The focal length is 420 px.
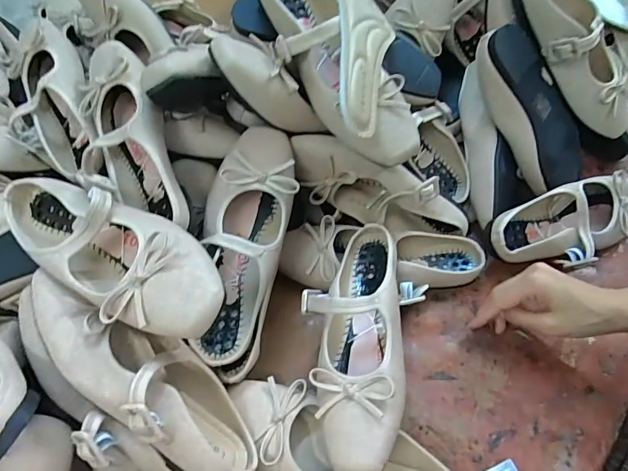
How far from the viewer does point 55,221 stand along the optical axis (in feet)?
1.35

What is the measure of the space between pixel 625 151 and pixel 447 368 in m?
0.41

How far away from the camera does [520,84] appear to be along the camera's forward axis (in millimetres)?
501

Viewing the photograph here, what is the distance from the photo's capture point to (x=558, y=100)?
512mm

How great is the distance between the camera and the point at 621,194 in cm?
51.5

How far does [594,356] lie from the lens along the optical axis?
45.1 centimetres

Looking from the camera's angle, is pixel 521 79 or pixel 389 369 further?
pixel 521 79

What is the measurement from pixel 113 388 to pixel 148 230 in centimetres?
12.7

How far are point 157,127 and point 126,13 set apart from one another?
0.611 ft

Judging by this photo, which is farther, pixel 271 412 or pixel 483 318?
pixel 483 318

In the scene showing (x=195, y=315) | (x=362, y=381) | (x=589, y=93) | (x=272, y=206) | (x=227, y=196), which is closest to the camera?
(x=195, y=315)

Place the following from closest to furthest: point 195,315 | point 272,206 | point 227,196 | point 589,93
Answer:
point 195,315 < point 227,196 < point 272,206 < point 589,93

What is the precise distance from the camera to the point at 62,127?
0.51 m

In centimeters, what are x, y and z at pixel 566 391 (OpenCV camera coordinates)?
(26.1, 16.2, 43.4)

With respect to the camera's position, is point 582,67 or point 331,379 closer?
point 331,379

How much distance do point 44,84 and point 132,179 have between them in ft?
0.46

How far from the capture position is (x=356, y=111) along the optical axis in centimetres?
37.2

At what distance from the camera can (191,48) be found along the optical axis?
15.92 inches

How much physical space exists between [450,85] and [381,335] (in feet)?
1.27

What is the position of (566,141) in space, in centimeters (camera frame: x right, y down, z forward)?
(31.0, -11.6, 51.9)

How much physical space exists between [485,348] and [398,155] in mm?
233

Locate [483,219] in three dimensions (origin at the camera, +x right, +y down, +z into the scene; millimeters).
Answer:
(220, -21, 548)

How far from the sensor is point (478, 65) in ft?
1.65
